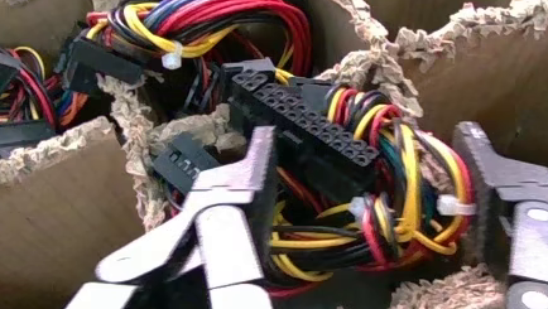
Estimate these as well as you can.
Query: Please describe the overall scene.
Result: Bundles of multicoloured wires with black plastic connectors sit in cardboard compartments whose edges are rough and torn. Two grey gripper fingers extend into the foreground, on either side of one of the bundles. Further wires and connectors are visible in the neighbouring compartments towards the upper left.
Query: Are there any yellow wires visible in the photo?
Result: Yes, there are.
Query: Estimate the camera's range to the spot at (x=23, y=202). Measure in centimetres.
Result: Approximately 19.3 centimeters.
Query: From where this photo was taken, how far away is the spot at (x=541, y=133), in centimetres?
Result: About 23.6 centimeters from the camera.
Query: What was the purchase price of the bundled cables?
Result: The photo cannot show that.
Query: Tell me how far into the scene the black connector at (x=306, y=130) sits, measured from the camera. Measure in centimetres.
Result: Roughly 15.8 centimeters.
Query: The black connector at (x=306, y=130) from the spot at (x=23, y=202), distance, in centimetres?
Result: ~10.2 centimeters
